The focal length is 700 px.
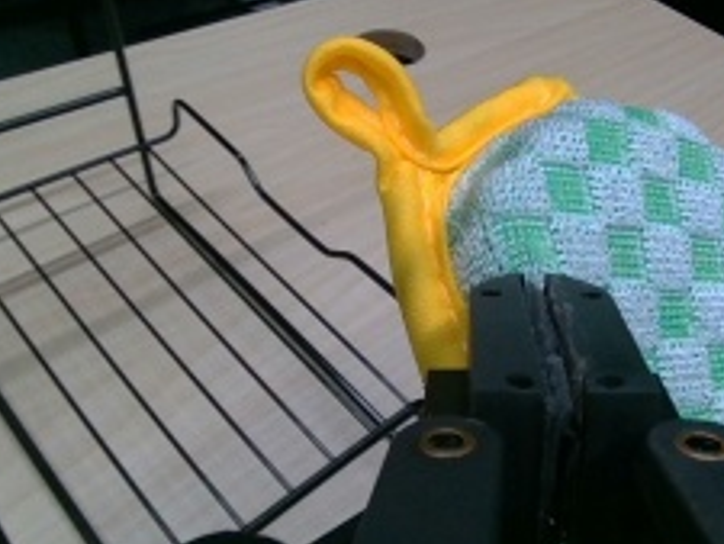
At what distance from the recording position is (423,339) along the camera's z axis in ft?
0.390

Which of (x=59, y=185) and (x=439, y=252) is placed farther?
(x=59, y=185)

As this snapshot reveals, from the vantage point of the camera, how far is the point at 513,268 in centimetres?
11.1

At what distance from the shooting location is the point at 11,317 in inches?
12.60

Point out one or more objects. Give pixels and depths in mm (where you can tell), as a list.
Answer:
- wire rack [69, 333]
- fabric [648, 284]: 116 mm

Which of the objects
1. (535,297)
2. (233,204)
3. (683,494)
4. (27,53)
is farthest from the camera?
(27,53)

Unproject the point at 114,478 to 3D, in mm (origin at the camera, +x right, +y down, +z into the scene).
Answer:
(-90, 76, 272)

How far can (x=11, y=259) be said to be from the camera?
0.348m

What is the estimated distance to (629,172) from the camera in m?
0.125

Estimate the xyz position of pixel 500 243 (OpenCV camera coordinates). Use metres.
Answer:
(0.023, -0.005, 0.114)

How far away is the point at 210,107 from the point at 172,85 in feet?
0.114

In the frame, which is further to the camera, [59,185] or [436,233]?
[59,185]

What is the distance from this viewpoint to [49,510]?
264mm

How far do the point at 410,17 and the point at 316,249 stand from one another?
25.2 centimetres

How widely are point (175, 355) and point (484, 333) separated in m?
0.240

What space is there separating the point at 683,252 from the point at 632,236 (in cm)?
1.2

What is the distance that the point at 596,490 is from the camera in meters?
0.076

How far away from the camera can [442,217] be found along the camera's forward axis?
0.434 ft
